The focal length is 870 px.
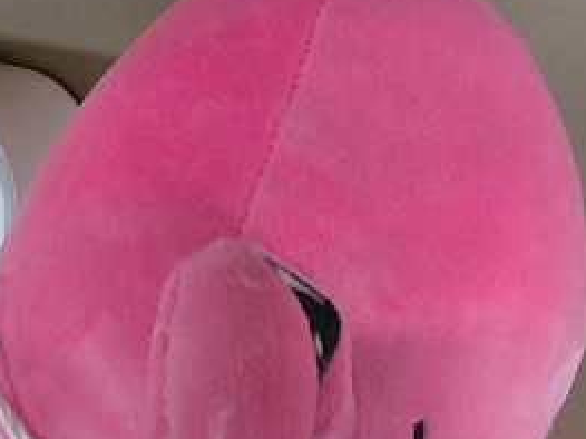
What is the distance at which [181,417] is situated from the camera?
129 millimetres

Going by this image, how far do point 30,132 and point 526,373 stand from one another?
0.968 feet

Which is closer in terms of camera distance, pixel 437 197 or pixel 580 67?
pixel 437 197

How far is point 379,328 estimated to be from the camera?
0.171 metres

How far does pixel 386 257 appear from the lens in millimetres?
176

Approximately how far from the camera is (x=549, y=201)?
0.200 m

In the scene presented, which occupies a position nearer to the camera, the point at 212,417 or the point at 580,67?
the point at 212,417

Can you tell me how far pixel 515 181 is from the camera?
0.195 m

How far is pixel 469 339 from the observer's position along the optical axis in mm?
183

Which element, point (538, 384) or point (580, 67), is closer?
point (538, 384)

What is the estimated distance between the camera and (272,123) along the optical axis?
0.183m

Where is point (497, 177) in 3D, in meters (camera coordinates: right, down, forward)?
(0.046, -0.010, 0.192)

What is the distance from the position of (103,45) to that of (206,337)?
1.241 ft

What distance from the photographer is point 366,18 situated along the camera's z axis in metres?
0.202

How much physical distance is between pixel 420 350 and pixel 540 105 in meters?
0.078

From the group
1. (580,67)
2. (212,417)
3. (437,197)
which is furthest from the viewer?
(580,67)

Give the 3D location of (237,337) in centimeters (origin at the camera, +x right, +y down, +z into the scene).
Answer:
(-0.9, 1.8, 13.9)

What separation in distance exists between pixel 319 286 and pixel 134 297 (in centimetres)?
3.6

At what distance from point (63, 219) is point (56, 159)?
1.8 centimetres

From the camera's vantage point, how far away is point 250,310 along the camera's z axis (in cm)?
14.4

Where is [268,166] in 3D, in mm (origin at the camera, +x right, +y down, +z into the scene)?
(-5, -11, 178)

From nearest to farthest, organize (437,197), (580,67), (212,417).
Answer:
1. (212,417)
2. (437,197)
3. (580,67)
